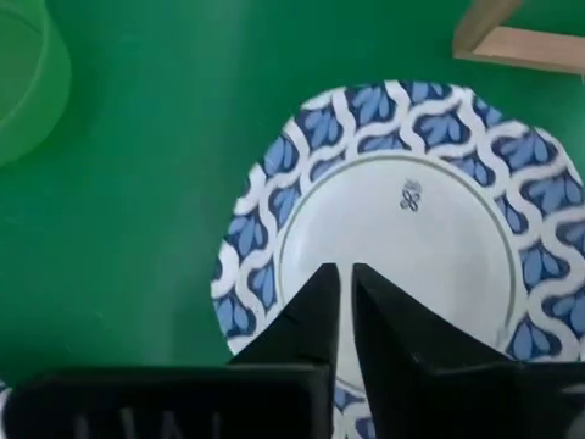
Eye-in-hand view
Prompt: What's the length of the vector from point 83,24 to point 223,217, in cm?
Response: 13.2 centimetres.

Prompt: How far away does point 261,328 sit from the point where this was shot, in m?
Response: 0.171 metres.

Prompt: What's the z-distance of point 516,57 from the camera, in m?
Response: 0.223 metres.

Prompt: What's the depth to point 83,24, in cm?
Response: 22.1 centimetres.

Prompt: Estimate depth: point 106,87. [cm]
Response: 21.7 centimetres.

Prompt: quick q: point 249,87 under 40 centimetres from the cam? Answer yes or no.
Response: Yes.

